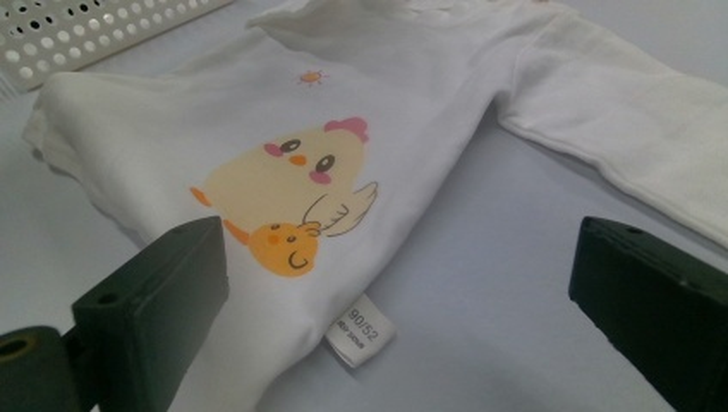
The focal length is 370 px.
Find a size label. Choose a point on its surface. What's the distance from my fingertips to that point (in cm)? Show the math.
Where the fingertips would meet: at (392, 226), depth ≈ 11.2 cm
Size label: at (361, 330), depth ≈ 13.9 cm
Forward = object depth − fingertip depth = 13.9 − 11.2 = 2.7 cm
Right of the fingertips ≈ -1.0 cm
Down from the fingertips ≈ 4.0 cm
Distance = √(forward² + right² + down²) = √(2.7² + (-1.0)² + 4.0²) = 4.9 cm
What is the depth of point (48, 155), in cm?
25.5
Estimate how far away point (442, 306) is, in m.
0.147
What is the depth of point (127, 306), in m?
0.058
